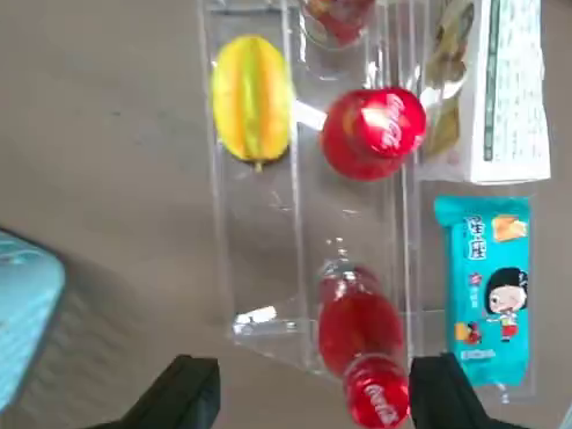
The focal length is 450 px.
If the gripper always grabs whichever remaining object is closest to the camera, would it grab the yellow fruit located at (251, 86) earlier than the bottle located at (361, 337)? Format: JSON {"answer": "no"}
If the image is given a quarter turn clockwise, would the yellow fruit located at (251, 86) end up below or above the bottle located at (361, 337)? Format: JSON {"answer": "above"}
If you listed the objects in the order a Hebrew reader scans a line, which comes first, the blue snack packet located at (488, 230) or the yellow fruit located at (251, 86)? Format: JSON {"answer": "the blue snack packet"}
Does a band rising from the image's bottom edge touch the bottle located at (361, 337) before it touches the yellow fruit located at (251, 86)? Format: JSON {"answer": "yes"}
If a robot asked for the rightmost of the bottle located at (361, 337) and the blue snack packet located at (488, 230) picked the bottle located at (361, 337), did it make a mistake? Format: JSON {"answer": "yes"}
